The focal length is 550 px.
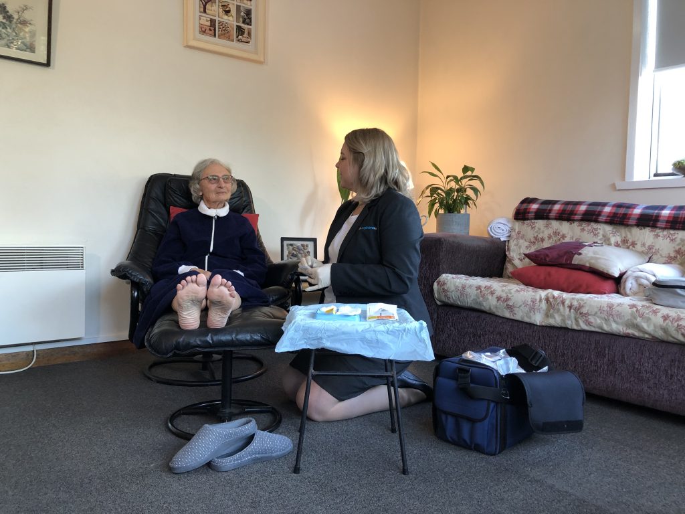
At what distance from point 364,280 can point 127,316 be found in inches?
67.5

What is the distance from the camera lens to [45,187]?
2752 millimetres

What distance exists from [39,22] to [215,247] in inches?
56.2

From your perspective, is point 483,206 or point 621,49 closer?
point 621,49

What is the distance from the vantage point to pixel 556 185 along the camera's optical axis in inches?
133

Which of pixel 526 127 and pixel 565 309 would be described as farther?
pixel 526 127

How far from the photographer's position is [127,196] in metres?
2.99

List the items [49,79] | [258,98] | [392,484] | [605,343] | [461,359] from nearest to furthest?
[392,484] < [461,359] < [605,343] < [49,79] < [258,98]

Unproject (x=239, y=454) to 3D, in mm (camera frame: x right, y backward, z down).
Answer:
(-293, -1568, 563)

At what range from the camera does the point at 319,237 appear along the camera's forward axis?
3.80 m

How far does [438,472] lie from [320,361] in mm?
571

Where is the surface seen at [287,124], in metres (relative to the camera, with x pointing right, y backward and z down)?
(-0.36, -3.57, -0.86)

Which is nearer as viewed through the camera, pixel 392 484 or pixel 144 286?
pixel 392 484

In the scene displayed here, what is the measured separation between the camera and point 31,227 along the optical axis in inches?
107

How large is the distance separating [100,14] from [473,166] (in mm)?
2517

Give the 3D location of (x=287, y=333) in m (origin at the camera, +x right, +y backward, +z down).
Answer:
(-0.16, -1.55, 0.22)

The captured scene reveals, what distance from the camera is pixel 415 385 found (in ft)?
6.97

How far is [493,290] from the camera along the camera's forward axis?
2.62 m

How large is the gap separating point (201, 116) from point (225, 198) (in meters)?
0.84

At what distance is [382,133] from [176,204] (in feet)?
4.32

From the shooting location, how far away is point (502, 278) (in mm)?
3117

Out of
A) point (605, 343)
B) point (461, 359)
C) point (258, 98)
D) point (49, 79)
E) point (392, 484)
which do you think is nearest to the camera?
point (392, 484)

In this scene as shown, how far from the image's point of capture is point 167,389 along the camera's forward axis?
7.68 feet
